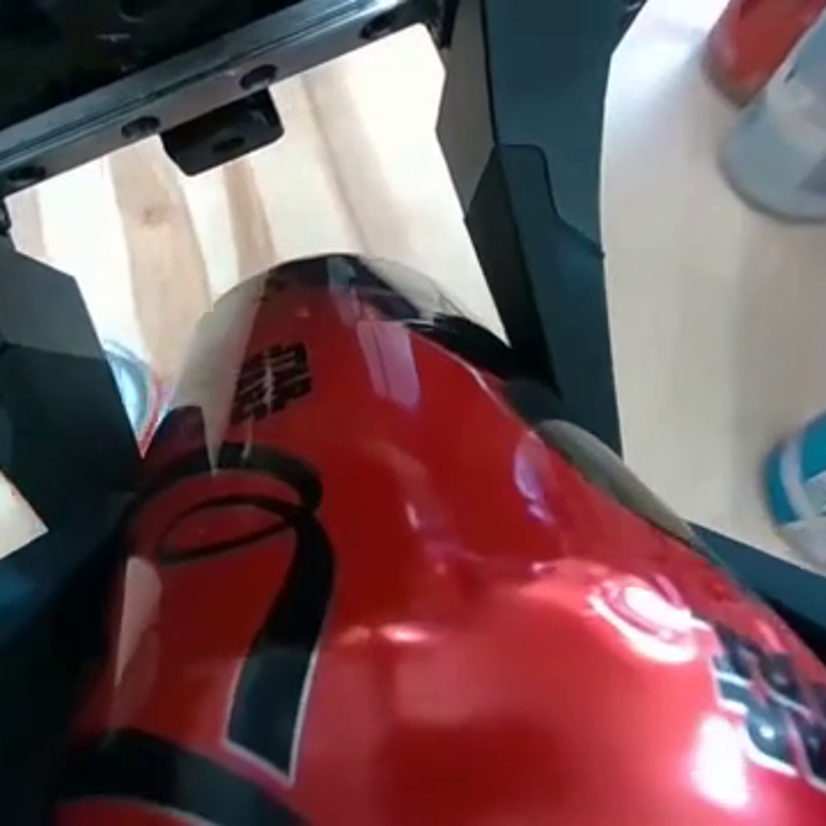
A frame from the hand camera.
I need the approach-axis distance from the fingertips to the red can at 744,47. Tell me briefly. About 25.6 cm along the axis.
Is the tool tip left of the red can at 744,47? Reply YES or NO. YES
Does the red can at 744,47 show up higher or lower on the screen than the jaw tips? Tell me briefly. In the image, the red can at 744,47 appears higher than the jaw tips.
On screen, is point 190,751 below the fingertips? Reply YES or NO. YES.
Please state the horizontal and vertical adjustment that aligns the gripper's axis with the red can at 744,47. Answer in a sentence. Move the gripper 17.2 cm right and 8.9 cm up.
